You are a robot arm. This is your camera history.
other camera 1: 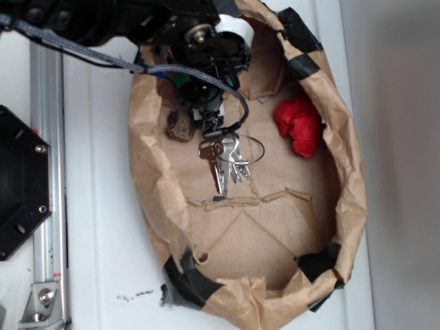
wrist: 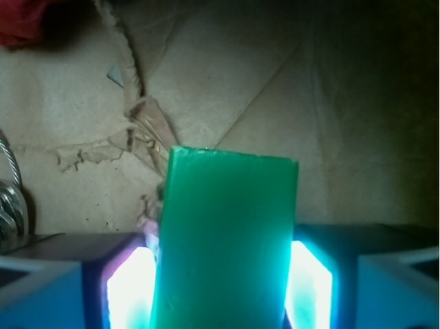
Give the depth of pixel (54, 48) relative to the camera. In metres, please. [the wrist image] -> 0.066 meters.
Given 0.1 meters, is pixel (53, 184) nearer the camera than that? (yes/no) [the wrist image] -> Yes.
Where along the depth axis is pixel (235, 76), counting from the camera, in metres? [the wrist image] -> 0.066 meters.
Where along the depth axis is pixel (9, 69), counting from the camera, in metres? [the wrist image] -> 0.065 meters.
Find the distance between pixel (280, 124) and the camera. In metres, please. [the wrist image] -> 0.066 meters.
